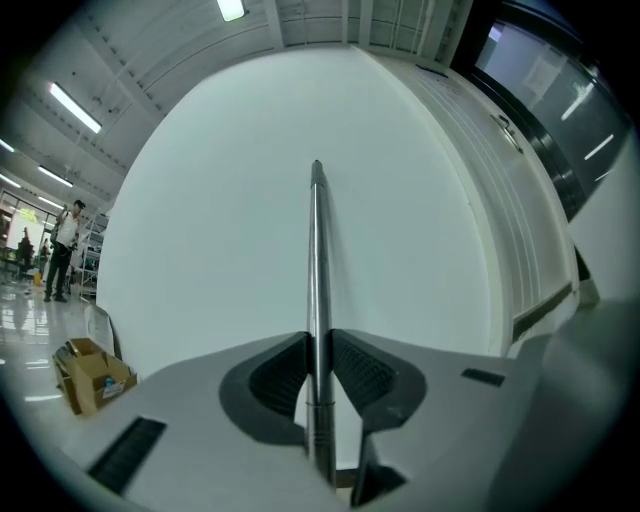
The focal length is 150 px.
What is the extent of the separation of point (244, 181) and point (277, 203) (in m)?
0.108

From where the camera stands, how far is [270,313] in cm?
22.0

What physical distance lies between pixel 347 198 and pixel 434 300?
0.754 ft

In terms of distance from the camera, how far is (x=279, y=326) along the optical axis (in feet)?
0.703

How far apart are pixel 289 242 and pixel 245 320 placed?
147mm

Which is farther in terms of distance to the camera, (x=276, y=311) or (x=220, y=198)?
(x=220, y=198)

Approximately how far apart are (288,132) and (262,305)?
398 millimetres

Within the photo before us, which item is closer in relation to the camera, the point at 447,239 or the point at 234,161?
the point at 447,239

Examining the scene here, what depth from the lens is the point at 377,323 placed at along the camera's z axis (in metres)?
0.207

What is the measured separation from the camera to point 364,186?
0.854 feet

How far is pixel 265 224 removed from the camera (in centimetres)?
25.5

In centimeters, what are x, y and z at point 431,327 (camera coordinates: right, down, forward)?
(18.1, 11.8, 20.1)

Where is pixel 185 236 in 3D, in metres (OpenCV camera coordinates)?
(-0.300, -0.042, 0.269)

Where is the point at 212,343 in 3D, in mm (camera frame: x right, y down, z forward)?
(-194, 159, 215)

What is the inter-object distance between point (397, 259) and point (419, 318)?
10.2cm

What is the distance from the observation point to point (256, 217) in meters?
0.261

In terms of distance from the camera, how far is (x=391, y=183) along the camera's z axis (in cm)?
26.0

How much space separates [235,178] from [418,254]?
0.399m

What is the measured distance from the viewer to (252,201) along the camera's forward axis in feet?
0.888

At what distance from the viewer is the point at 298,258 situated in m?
0.235

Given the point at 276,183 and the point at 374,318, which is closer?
the point at 374,318
